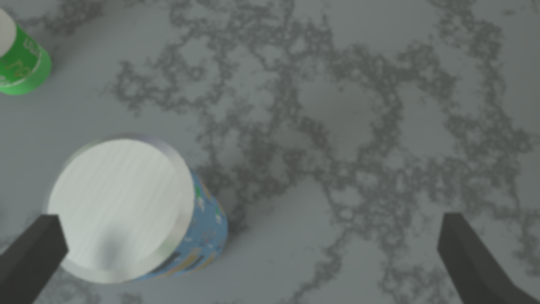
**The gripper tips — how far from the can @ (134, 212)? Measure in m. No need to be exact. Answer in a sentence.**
The separation between the fingertips and the can @ (134, 212) measures 0.05 m.

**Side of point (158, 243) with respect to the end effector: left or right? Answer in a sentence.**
To grasp point (158, 243), the jaws have to slide left.

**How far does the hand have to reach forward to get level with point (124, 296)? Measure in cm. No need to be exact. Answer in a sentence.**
Ignoring sideways offset, point (124, 296) is ahead of the fingertips along the gripper's pointing direction by 9 cm.

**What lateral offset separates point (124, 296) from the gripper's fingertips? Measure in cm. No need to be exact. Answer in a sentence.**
Relative to the jaws, the side-to-side position of point (124, 296) is 9 cm to the left.

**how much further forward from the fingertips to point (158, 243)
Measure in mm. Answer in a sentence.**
The remaining forward travel before the fingers are even with point (158, 243) is 14 mm.

